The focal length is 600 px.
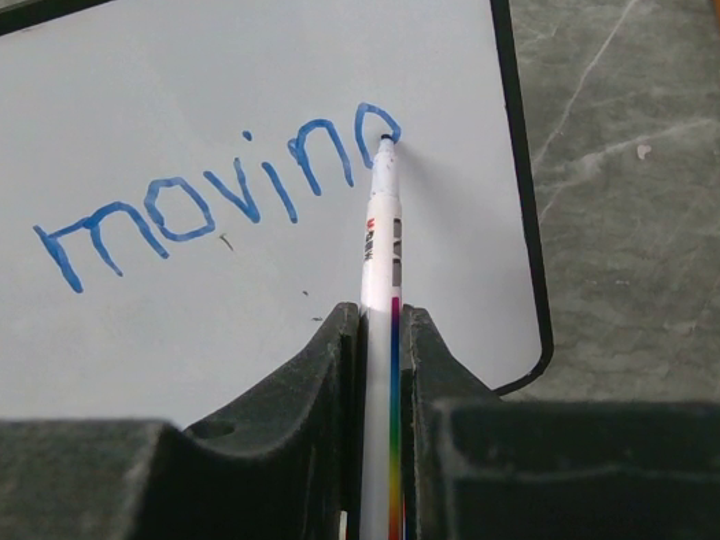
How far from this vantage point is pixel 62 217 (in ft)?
0.611

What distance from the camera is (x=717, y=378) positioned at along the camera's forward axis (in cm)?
29.3

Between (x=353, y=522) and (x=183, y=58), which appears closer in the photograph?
(x=353, y=522)

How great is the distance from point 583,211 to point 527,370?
4.28 inches

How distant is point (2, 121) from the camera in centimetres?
16.7

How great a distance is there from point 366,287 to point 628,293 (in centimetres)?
21.8

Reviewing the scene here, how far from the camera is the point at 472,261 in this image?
0.224 m

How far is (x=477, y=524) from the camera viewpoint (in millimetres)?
31

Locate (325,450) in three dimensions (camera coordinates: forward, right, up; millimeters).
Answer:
(89, -5, -26)

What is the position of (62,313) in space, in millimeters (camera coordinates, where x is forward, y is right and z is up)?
(205, -98, -14)

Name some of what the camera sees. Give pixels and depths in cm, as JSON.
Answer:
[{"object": "marker", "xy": [380, 237], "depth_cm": 15.4}]

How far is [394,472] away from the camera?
0.108 m

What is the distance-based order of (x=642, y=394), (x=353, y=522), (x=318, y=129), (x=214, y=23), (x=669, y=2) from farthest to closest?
(x=669, y=2) > (x=642, y=394) > (x=318, y=129) > (x=214, y=23) > (x=353, y=522)

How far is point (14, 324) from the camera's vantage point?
0.204 metres

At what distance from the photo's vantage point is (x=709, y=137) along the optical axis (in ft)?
1.076

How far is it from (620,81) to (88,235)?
30.3 cm

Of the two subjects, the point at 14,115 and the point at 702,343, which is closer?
the point at 14,115
